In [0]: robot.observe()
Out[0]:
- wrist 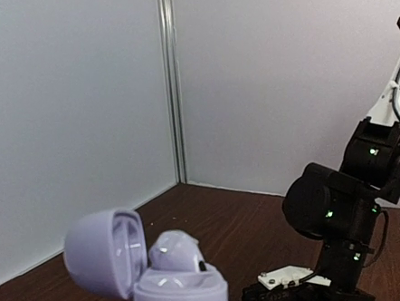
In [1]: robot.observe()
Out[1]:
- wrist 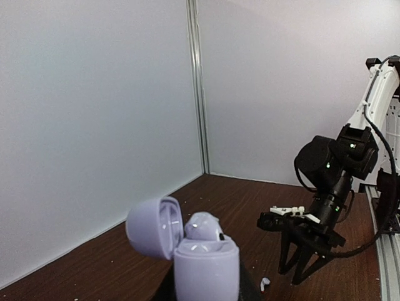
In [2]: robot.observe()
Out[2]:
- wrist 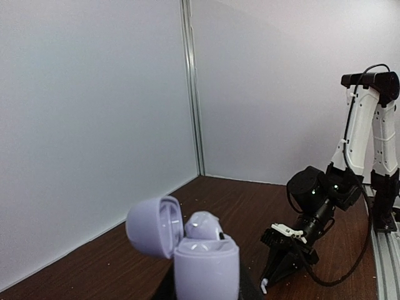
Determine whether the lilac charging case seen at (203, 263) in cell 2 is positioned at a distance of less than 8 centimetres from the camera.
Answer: yes
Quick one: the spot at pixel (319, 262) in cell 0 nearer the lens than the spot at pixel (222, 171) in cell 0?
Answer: yes
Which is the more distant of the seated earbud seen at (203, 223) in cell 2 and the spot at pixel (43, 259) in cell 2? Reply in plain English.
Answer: Between the seated earbud seen at (203, 223) in cell 2 and the spot at pixel (43, 259) in cell 2, the object deeper in the scene is the spot at pixel (43, 259) in cell 2.
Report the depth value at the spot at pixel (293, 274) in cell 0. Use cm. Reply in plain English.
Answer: The spot at pixel (293, 274) in cell 0 lies at roughly 30.4 centimetres from the camera.
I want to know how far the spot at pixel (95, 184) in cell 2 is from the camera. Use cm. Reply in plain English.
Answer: From where the picture was taken, the spot at pixel (95, 184) in cell 2 is about 57.1 centimetres away.
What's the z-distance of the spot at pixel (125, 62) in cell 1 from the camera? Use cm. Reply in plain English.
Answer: From the look of it, the spot at pixel (125, 62) in cell 1 is 61.4 centimetres from the camera.
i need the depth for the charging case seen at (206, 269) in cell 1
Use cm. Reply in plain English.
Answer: The charging case seen at (206, 269) in cell 1 appears at a camera distance of 5.2 centimetres.
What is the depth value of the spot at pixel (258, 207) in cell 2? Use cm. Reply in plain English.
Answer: Relative to the camera, the spot at pixel (258, 207) in cell 2 sits at a depth of 64.7 centimetres.
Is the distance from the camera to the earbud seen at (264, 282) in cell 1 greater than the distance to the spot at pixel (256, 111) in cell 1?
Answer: no
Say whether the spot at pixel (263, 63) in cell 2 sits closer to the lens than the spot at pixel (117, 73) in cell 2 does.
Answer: no
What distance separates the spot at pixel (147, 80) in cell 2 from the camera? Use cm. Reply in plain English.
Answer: The z-distance from the camera to the spot at pixel (147, 80) in cell 2 is 72.7 centimetres.
